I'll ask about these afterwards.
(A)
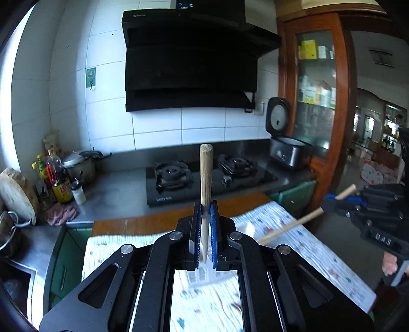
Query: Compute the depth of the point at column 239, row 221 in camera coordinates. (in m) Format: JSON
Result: {"answer_m": 0.562}
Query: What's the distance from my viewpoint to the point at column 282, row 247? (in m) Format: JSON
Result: {"answer_m": 0.066}
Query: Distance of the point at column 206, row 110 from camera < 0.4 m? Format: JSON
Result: {"answer": false}
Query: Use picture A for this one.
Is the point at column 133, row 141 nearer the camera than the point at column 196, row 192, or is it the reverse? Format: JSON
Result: {"answer": "point at column 196, row 192"}
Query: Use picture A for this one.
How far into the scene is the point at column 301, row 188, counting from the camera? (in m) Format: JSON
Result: {"answer_m": 0.888}
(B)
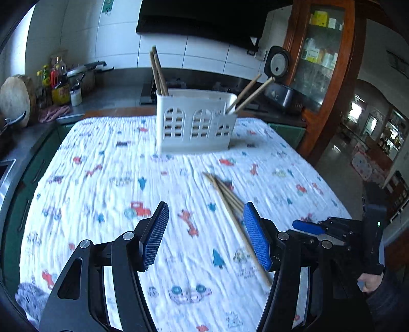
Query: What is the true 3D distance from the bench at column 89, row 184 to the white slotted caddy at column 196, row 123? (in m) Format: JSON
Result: {"answer_m": 0.264}
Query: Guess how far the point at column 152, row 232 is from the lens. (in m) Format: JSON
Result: {"answer_m": 0.081}
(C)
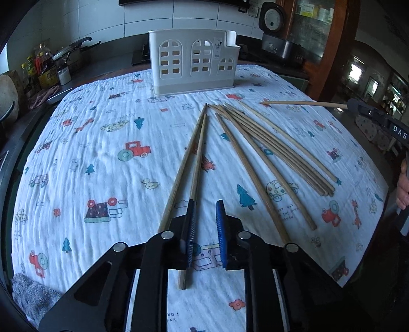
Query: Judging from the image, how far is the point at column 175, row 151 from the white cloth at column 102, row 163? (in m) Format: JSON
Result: {"answer_m": 0.102}
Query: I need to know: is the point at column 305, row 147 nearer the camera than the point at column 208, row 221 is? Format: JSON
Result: {"answer": false}
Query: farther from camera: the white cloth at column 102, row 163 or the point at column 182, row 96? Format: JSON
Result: {"answer": "point at column 182, row 96"}
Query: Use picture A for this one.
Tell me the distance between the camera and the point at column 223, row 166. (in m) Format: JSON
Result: {"answer_m": 1.028}
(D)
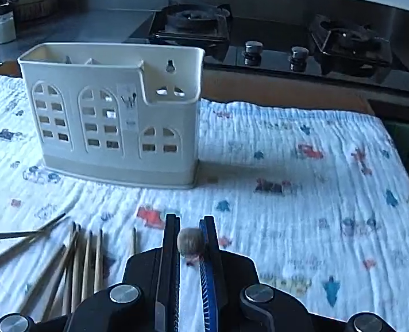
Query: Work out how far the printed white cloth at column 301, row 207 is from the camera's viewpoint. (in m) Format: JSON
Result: {"answer_m": 0.383}
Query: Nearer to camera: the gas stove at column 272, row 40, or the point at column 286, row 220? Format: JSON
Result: {"answer": "point at column 286, row 220"}
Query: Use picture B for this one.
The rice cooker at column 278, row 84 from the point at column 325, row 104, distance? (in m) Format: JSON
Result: {"answer_m": 0.380}
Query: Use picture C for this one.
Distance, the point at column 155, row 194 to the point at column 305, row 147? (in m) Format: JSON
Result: {"answer_m": 0.242}
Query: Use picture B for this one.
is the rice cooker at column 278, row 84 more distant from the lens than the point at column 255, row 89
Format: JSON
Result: {"answer": false}
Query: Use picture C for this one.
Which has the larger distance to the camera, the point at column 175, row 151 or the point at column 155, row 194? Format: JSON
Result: {"answer": "point at column 175, row 151"}
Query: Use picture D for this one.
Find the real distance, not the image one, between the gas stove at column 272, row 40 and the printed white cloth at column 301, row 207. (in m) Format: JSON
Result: {"answer_m": 0.646}
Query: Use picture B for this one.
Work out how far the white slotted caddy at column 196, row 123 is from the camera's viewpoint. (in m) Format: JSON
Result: {"answer_m": 0.339}
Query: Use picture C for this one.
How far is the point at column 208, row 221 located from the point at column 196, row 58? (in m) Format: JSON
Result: {"answer_m": 0.291}
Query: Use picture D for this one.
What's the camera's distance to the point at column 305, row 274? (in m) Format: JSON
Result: {"answer_m": 0.308}
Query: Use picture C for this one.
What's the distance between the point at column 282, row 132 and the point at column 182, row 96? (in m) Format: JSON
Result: {"answer_m": 0.206}
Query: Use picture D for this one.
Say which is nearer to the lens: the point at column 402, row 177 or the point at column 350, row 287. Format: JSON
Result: {"answer": "point at column 350, row 287"}
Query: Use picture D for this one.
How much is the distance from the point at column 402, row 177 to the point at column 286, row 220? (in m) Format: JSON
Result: {"answer_m": 0.200}
